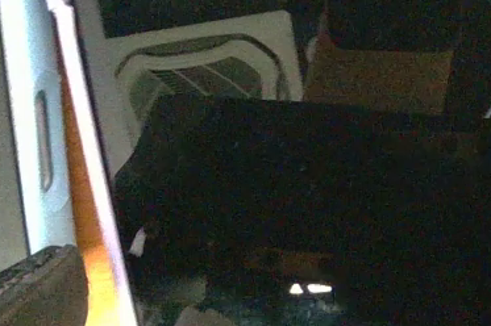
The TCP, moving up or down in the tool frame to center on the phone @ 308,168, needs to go 2.2cm up.
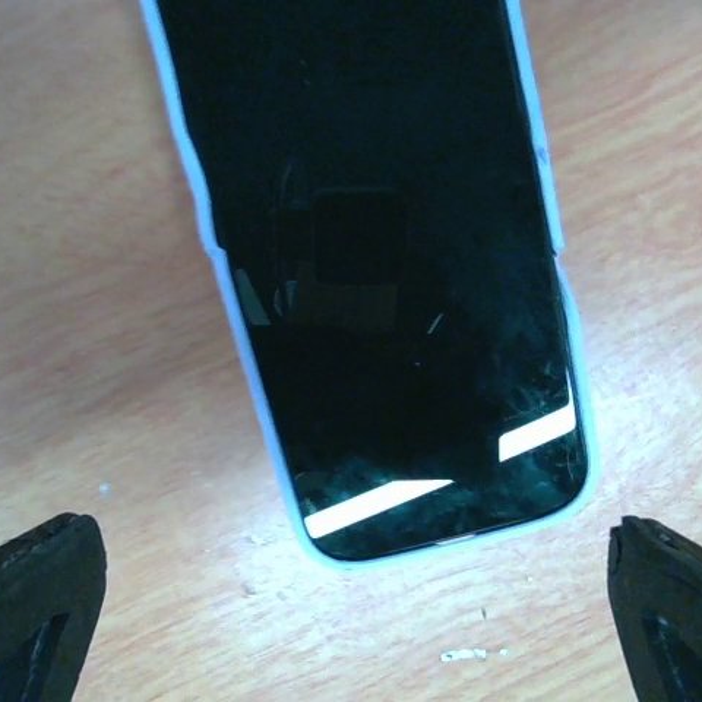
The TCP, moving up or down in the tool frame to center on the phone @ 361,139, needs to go 5.8cm up.
